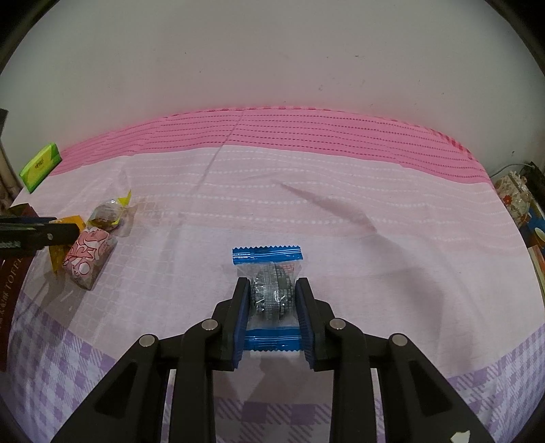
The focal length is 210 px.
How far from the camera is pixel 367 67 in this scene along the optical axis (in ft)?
0.81

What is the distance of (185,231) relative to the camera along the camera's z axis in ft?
0.52

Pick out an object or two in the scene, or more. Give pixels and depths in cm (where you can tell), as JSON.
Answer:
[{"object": "pink packet", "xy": [89, 256]}, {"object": "yellow-ended packet", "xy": [109, 213], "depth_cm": 14.8}, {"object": "blue-ended clear biscuit packet", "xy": [269, 295]}]

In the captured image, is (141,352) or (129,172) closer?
(141,352)

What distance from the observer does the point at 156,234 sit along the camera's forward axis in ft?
0.51

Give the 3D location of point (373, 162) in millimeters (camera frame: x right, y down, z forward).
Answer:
(125, -84, 226)

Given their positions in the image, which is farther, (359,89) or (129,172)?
(359,89)

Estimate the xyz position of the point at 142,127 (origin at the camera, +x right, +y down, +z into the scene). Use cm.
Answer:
(-24.9, -20.1, 31.9)

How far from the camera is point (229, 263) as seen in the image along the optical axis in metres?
0.14

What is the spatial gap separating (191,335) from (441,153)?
409 mm

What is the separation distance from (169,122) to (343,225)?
1.135 feet

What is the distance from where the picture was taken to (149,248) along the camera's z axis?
0.15 m

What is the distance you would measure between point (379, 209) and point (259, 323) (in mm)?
143

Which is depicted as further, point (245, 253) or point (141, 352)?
point (245, 253)

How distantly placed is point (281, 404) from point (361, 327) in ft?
0.22

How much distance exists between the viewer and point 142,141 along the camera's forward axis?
0.28 metres

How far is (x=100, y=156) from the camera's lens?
0.28 m

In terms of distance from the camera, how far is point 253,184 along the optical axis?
0.19 metres
